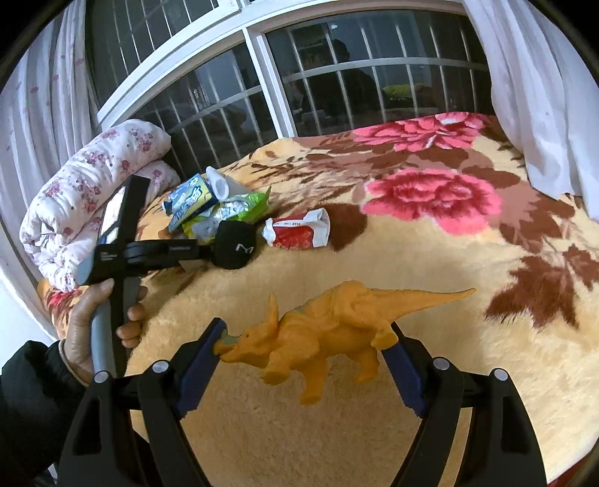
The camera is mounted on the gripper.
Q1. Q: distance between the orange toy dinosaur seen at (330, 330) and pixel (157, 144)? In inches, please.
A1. Close to 32.7 in.

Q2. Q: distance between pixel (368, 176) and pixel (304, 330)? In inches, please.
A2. Close to 12.6 in.

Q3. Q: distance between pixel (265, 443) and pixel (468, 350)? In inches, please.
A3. Close to 5.2 in.

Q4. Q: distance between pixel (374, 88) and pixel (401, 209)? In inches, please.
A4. Close to 21.4 in.

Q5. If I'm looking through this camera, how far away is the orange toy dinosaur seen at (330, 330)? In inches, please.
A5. Maybe 3.8 in.

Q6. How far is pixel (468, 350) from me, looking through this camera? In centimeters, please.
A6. 10.2 cm or so.

